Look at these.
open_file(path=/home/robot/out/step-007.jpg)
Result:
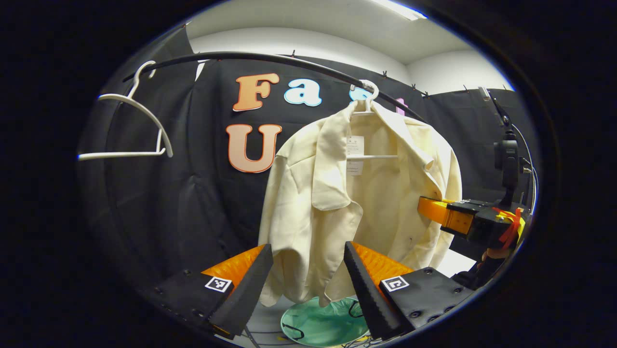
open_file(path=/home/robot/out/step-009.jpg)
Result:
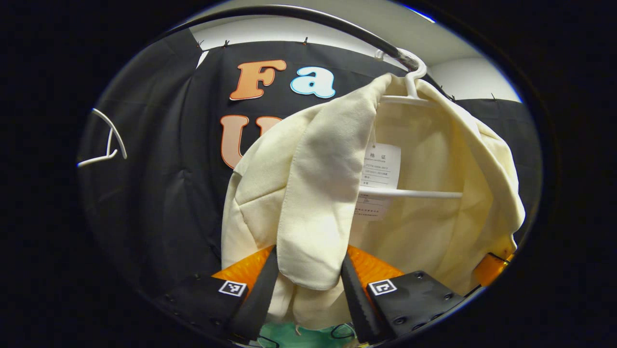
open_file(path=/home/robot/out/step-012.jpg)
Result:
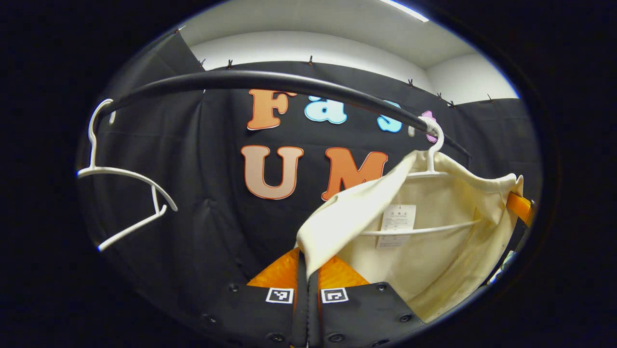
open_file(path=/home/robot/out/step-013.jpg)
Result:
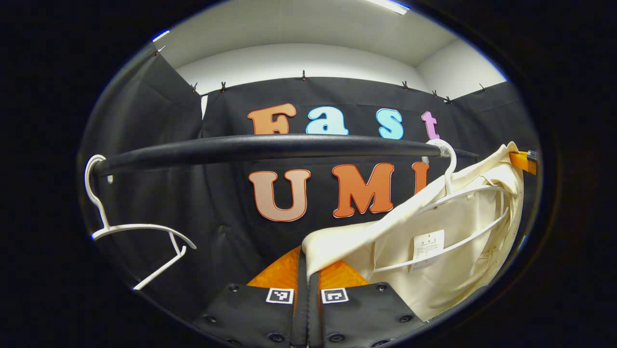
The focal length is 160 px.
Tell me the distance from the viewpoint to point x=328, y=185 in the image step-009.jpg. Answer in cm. 10.7
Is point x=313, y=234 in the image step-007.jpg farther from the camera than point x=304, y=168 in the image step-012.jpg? no
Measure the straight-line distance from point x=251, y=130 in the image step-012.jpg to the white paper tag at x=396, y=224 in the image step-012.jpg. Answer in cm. 78.4
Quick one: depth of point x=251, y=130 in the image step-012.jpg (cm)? 74.5
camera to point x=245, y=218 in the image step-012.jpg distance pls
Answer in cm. 82.3
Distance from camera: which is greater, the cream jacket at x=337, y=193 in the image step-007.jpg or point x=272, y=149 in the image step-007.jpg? point x=272, y=149 in the image step-007.jpg
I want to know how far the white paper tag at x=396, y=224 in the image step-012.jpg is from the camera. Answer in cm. 18.7
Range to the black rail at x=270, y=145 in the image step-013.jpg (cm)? 10.2
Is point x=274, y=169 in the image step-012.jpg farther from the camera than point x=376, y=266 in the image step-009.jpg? yes
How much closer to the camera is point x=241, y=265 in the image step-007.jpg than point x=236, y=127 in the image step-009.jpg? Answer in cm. 56.3
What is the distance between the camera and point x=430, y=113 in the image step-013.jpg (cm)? 76.6
